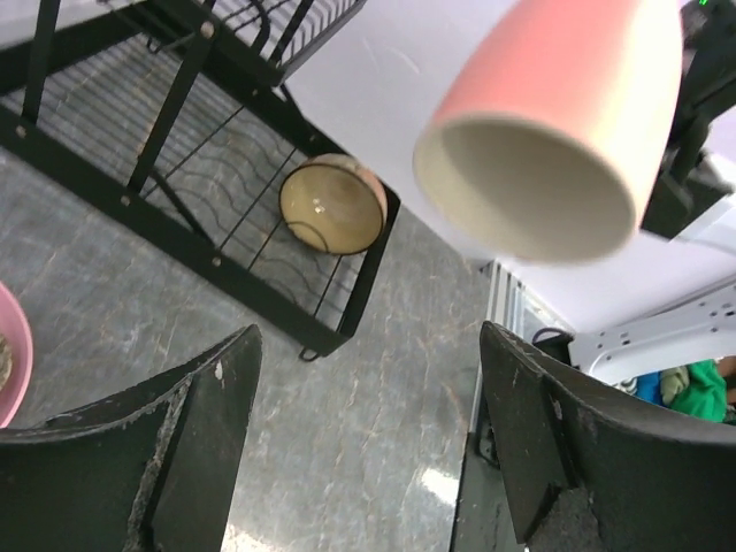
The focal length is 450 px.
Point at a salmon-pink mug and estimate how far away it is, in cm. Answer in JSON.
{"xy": [568, 60], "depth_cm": 13.6}
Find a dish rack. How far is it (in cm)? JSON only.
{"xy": [146, 106], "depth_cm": 54.4}
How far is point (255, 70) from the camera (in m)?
0.31
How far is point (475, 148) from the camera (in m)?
0.17
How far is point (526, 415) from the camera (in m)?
0.10
